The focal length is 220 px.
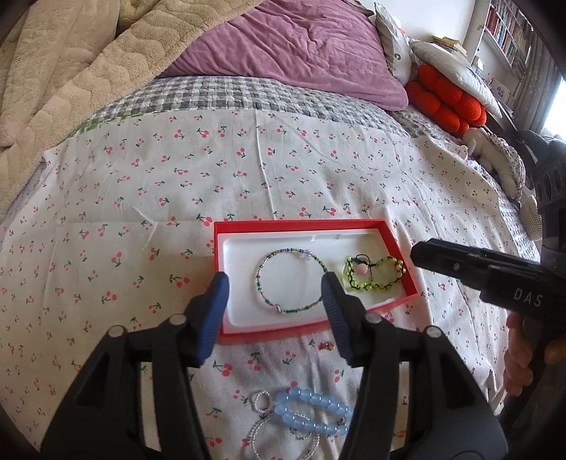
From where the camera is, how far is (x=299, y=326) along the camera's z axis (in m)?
0.14

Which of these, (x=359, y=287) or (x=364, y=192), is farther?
(x=364, y=192)

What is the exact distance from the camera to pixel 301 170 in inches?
12.25

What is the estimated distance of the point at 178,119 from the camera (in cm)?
27.8

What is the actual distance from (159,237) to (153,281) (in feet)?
0.16

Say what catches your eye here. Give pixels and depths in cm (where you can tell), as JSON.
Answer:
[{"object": "bookshelf", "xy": [502, 32]}, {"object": "small red earring", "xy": [325, 346], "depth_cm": 17.6}, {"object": "white tray", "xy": [244, 247], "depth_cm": 18.5}, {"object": "purple pillow", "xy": [301, 53], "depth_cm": 45.0}, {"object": "thin dark beaded bracelet", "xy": [263, 293]}, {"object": "light blue beaded bracelet", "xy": [311, 410]}]

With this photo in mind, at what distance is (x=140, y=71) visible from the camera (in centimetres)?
31.9

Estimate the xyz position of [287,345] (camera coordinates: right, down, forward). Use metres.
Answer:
(0.012, 0.110, 0.173)

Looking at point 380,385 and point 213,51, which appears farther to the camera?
point 213,51

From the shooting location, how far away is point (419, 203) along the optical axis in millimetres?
320

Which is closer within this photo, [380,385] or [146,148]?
[380,385]

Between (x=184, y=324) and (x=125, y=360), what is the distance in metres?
0.03

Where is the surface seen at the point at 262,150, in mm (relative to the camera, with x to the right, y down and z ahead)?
(-16, -108, 311)

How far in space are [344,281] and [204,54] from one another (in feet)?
1.79

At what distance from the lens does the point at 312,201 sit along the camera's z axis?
0.909ft

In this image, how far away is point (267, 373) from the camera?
15.5 cm

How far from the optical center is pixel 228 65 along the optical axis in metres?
0.42

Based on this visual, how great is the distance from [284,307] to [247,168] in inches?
7.77
